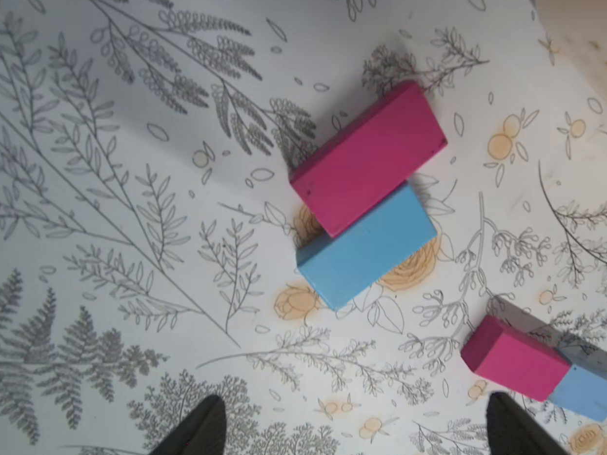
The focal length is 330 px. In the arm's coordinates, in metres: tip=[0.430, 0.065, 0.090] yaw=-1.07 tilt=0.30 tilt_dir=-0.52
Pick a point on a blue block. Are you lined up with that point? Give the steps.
Blue block: at (345, 263)
Spot straight below the gripper: (319, 304)
Gap right in the picture ≈ 0.012 m
Gap up in the picture ≈ 0.017 m
Picture right, in the arm's axes = (cos(yaw), sin(yaw)) = (cos(-1.07), sin(-1.07)) = (0.480, -0.877)
Picture up, in the arm's axes = (-sin(yaw), cos(yaw)) = (0.877, 0.480)
Move = gap right · picture right + gap up · picture up = 0.012 · (0.480, -0.877) + 0.017 · (0.877, 0.480) = (0.021, -0.002) m
Target = tip + move = (0.430, 0.065) + (0.021, -0.002) = (0.451, 0.063) m
Length of the move = √(0.021² + (-0.002)²) = 0.021 m
Lined up (within 0.02 m)? 0.021 ≥ 0.02, so no
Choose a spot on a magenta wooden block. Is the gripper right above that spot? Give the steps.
Magenta wooden block: at (394, 137)
Spot straight below the gripper: (319, 304)
Gap right in the picture ≈ 0.031 m
Gap up in the picture ≈ 0.067 m
Picture right, in the arm's axes = (cos(yaw), sin(yaw)) = (cos(-1.07), sin(-1.07)) = (0.480, -0.877)
Picture up, in the arm's axes = (-sin(yaw), cos(yaw)) = (0.877, 0.480)
Move = gap right · picture right + gap up · picture up = 0.031 · (0.480, -0.877) + 0.067 · (0.877, 0.480) = (0.074, 0.005) m
Target = tip + move = (0.430, 0.065) + (0.074, 0.005) = (0.504, 0.070) m
Length of the move = √(0.074² + 0.005²) = 0.074 m
Lined up (within 0.02 m)? 0.074 ≥ 0.02, so no
